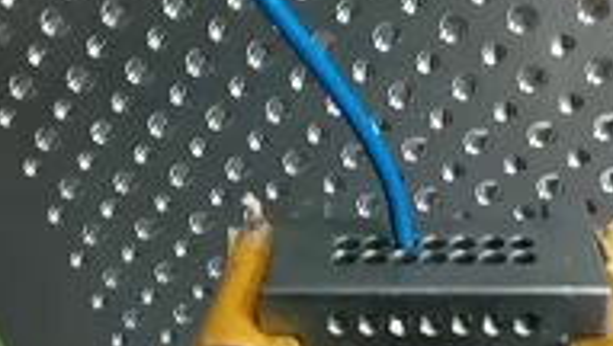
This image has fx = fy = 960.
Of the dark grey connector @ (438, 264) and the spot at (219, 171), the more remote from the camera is the spot at (219, 171).
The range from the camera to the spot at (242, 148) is 31.7 centimeters.
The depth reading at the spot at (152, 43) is 30.2 centimeters.
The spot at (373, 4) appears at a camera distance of 27.8 centimeters.
